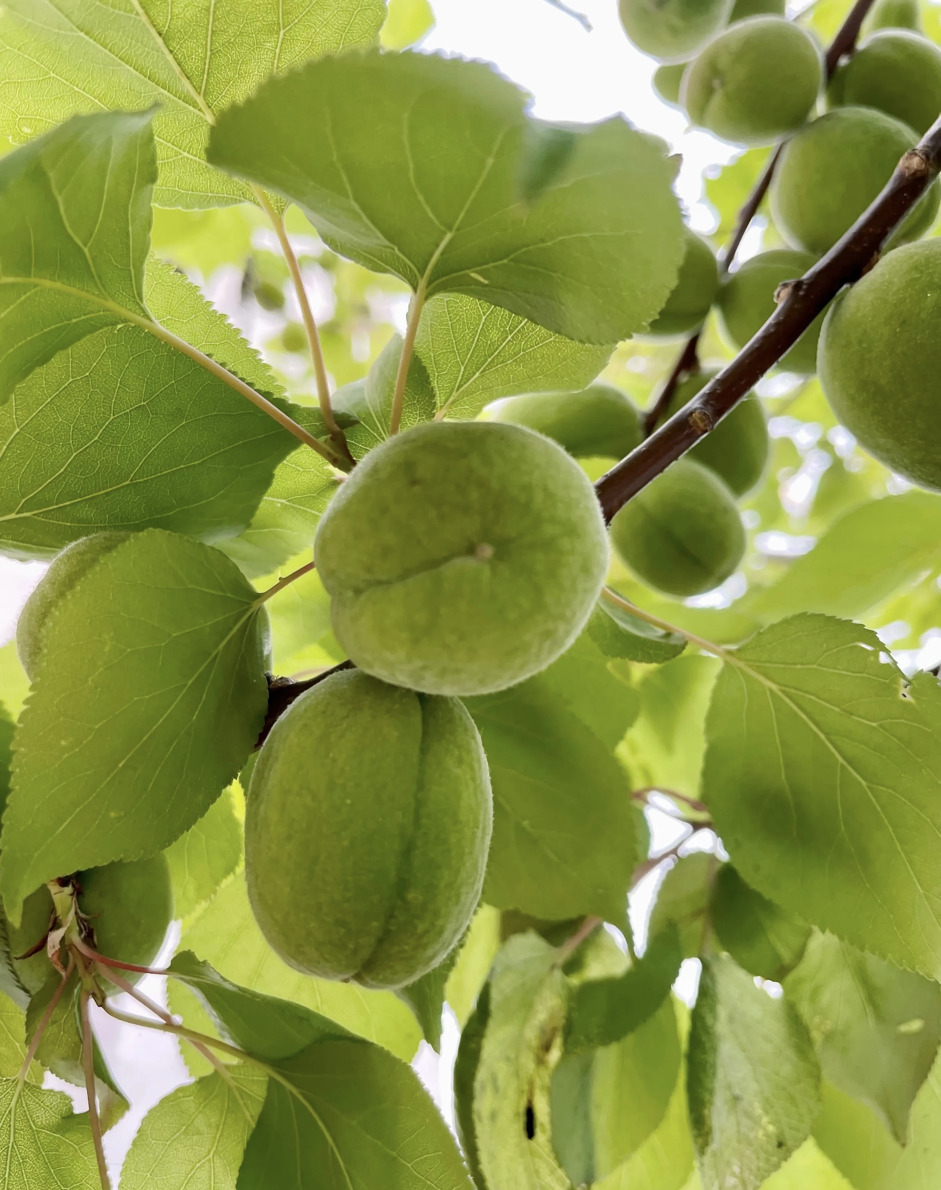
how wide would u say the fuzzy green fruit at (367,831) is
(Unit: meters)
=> 0.03 m
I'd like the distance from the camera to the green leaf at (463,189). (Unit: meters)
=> 0.19 m
